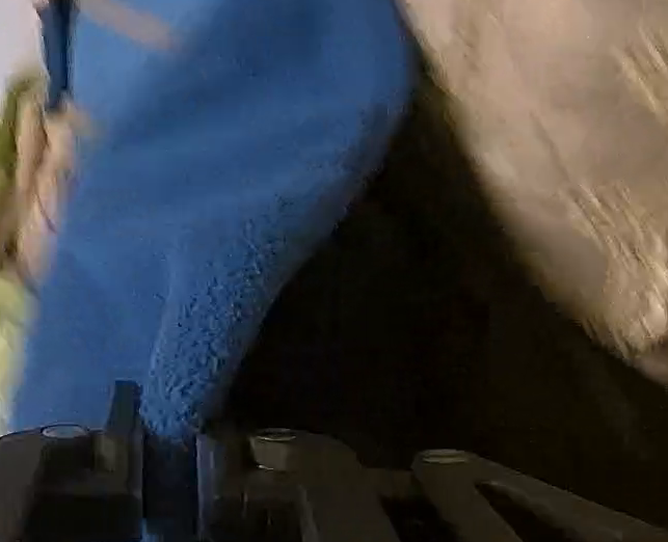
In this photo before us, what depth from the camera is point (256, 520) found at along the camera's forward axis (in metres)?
0.089

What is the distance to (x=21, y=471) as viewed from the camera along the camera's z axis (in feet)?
0.263

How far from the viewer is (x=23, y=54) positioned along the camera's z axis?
4.642ft

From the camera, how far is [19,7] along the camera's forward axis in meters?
1.314
